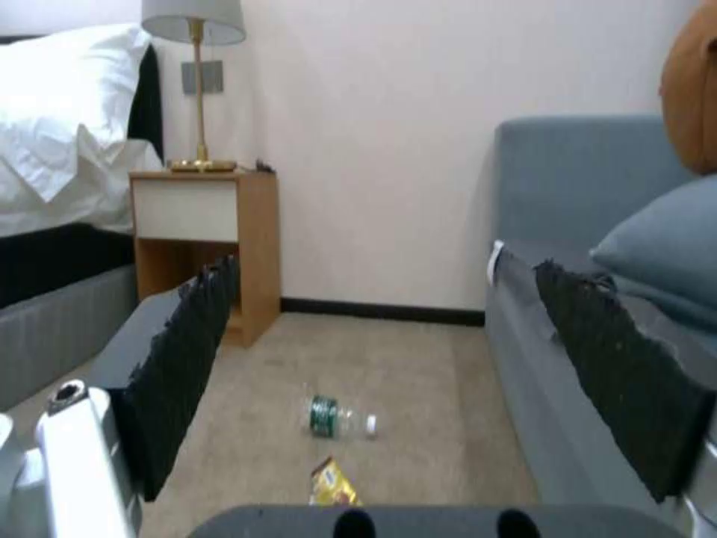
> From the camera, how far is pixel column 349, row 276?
144.8cm.
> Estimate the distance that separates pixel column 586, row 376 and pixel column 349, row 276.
135.2cm.
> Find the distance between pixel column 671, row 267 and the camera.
51.4cm.
